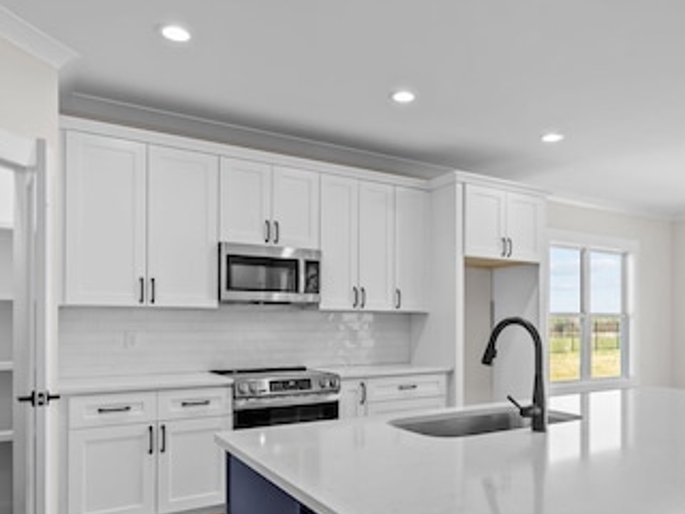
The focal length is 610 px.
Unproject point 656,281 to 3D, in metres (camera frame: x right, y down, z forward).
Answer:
(3.73, 0.30, 6.86)

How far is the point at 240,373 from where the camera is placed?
3.91 metres

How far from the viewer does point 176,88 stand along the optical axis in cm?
377

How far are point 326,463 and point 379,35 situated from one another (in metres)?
2.21

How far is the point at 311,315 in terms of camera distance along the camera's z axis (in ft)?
15.3

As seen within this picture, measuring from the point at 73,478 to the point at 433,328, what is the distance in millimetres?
2694

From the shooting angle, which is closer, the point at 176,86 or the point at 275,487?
the point at 275,487

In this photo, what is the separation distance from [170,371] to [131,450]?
2.33 feet

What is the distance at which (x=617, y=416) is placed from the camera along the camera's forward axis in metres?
2.04

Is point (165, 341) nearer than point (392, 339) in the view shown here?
Yes

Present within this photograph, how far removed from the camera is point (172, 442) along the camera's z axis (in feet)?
11.6

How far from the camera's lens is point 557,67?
3.26 m

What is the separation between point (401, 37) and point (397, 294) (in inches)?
85.6

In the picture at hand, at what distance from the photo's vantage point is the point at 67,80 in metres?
3.70

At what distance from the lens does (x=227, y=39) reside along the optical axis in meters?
3.12

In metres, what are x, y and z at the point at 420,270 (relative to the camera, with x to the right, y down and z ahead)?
(0.65, 0.13, 4.86)

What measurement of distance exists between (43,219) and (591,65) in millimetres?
2755

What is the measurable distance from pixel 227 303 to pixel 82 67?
153 centimetres

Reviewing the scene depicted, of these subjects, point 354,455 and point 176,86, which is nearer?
point 354,455

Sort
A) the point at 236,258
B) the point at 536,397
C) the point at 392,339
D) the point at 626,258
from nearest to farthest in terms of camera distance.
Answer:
the point at 536,397, the point at 236,258, the point at 392,339, the point at 626,258

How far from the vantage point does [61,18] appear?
299 centimetres

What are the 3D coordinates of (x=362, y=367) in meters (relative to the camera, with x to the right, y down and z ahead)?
(0.17, 0.89, 4.73)

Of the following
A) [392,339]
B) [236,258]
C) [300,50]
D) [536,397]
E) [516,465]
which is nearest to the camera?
[516,465]
